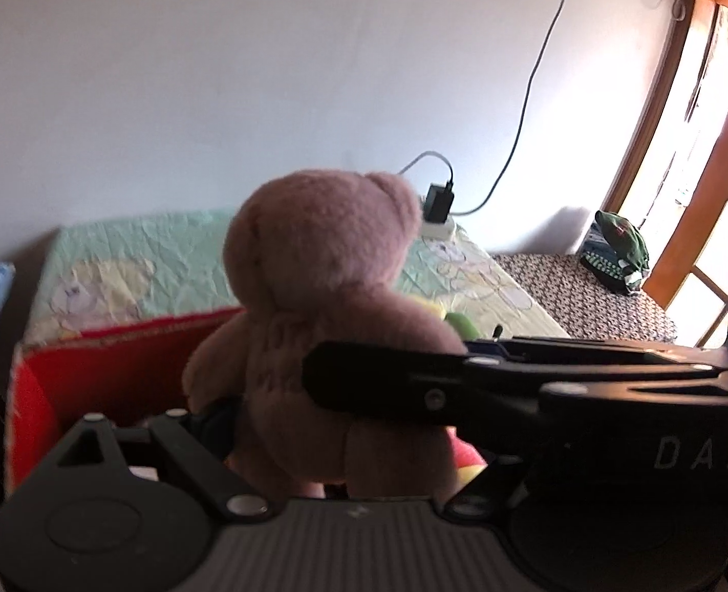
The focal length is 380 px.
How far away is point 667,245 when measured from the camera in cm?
114.4

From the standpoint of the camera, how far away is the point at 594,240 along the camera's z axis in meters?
1.15

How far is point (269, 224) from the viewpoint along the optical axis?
0.354ft

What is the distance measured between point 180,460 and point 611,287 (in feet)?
4.43

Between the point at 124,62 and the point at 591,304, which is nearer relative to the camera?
the point at 124,62

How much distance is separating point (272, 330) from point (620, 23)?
1.32 metres

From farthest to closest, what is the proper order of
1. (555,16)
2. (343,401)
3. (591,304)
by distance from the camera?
(591,304) > (555,16) > (343,401)

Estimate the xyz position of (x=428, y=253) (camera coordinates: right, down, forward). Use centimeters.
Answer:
(11.6, -7.6, 67.3)

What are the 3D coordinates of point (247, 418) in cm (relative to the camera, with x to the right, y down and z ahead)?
(-3.7, 3.9, 11.2)

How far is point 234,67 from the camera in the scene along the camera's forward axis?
48.6cm

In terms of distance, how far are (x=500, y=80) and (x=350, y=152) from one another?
0.40 meters

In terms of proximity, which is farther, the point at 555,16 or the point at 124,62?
the point at 555,16

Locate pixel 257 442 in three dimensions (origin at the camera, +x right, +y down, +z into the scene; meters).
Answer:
(-0.033, 0.045, 0.109)

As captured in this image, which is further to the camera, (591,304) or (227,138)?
(591,304)

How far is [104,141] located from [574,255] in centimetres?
139.9

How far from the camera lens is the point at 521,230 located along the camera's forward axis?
1.11 meters

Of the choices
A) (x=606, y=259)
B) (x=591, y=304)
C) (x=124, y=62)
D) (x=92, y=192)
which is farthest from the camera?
(x=606, y=259)

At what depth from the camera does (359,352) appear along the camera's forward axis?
9.3 centimetres

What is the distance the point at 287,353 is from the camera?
0.356ft

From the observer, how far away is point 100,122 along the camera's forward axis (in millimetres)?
427

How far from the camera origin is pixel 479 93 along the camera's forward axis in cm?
72.5

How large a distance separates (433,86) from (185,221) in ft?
1.75

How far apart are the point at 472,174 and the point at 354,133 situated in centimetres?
34.9
